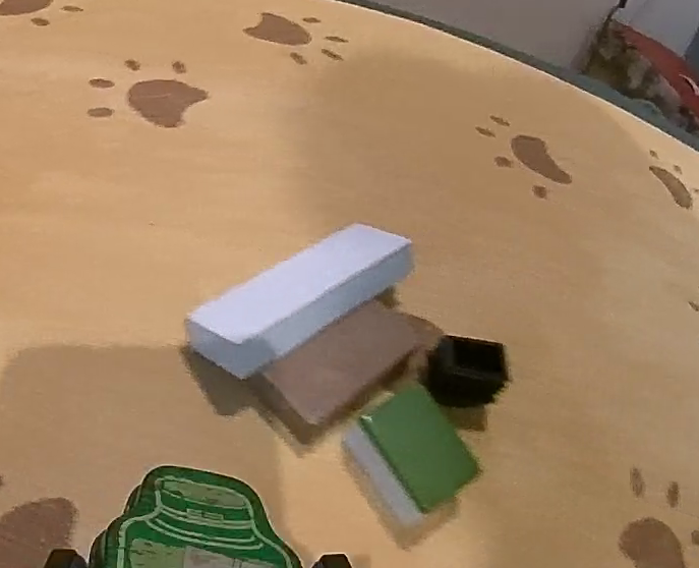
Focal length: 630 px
[INFO] lens-to-point x=245, y=508 distance: 11.4 cm
[INFO] lens-to-point x=434, y=59 distance: 41.3 cm
[INFO] lens-to-point x=191, y=66 distance: 32.6 cm
